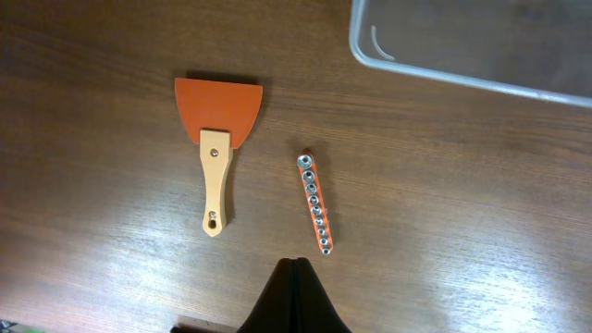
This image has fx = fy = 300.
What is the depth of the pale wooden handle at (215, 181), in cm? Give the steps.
Real size ≈ 12.5 cm
Endpoints: (215, 131), (215, 235)
Size in pixels = 235 - 131 = 104 px
Depth = focal length · real size / size in pixels = 300 · 12.5 / 104 = 36.1 cm
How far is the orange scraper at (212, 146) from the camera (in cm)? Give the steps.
Real size ≈ 17.4 cm
Endpoints: (205, 231), (219, 82)
Size in pixels = √((219 - 205)² + (231 - 82)²) = 150 px
Depth = focal length · real size / size in pixels = 300 · 17.4 / 150 = 34.8 cm
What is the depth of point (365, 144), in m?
0.33
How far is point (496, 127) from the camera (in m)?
0.30
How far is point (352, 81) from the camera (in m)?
0.31
